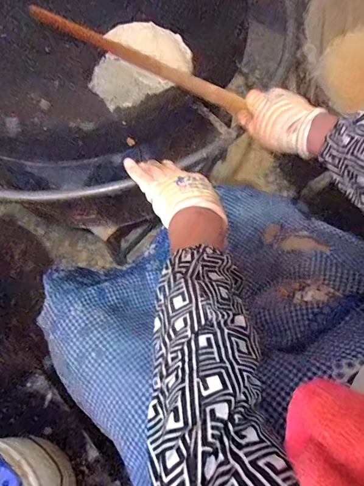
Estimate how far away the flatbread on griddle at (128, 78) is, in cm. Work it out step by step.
Endpoints: (93, 92), (179, 34)
True span ≈ 16.2 cm
Span in pixels = √((179 − 93)² + (92 − 34)²) = 104 px
Focal length ≈ 350 px
Depth = focal length × true span / span in pixels = 350 × 16.2 / 104 = 54.5 cm
